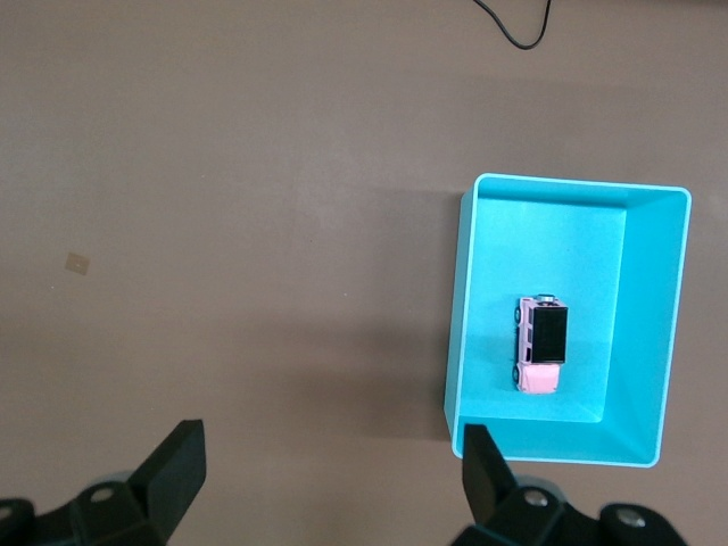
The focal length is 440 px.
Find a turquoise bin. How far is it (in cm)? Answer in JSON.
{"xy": [600, 245], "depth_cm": 58.4}
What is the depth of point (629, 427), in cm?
55.0
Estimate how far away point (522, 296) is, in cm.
58.8
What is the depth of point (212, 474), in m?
0.596
